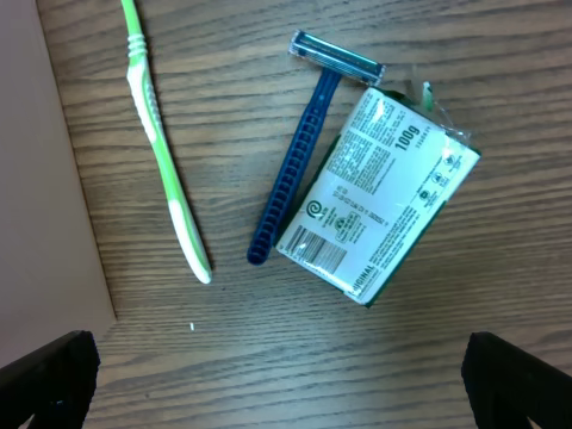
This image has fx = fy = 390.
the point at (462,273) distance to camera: 0.205 m
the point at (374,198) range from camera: 0.172 m
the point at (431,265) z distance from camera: 0.205 m
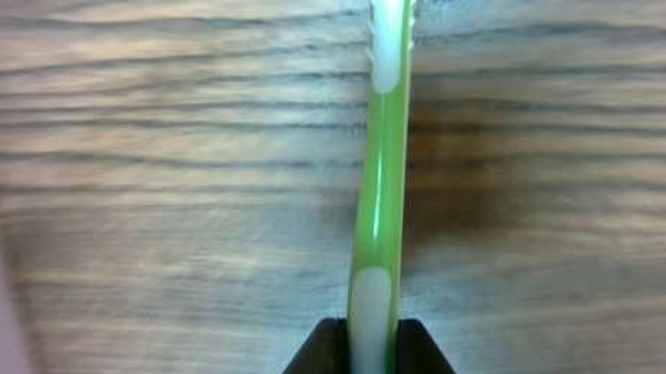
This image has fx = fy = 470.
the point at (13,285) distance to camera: 0.145 m
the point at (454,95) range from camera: 0.111 m
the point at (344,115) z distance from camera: 0.117 m
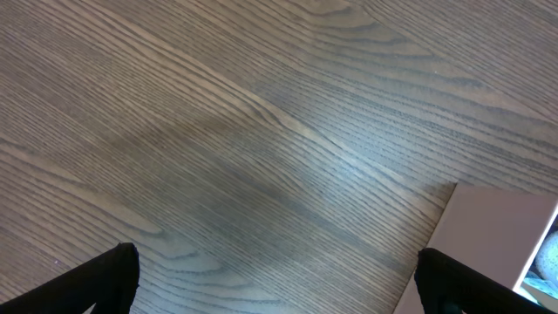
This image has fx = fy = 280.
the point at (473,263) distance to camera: 0.202 m
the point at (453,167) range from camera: 0.275 m
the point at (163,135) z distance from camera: 0.279 m
